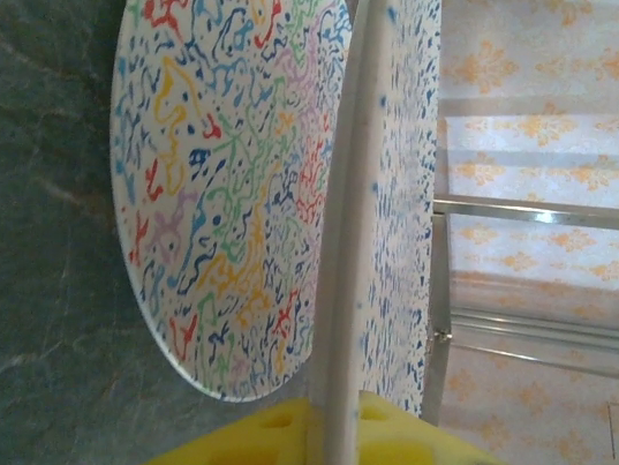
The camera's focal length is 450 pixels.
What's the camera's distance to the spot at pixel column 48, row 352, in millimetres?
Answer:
Looks like 135 millimetres.
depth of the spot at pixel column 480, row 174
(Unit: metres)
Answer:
Around 0.542 metres.
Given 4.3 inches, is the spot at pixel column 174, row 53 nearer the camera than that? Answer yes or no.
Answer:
no
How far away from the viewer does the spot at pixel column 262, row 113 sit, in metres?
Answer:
Around 0.227 metres.
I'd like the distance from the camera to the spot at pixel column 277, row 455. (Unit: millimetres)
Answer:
It's 70 millimetres away.
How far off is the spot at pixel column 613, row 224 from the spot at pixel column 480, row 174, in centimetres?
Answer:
17.8 centimetres or so.
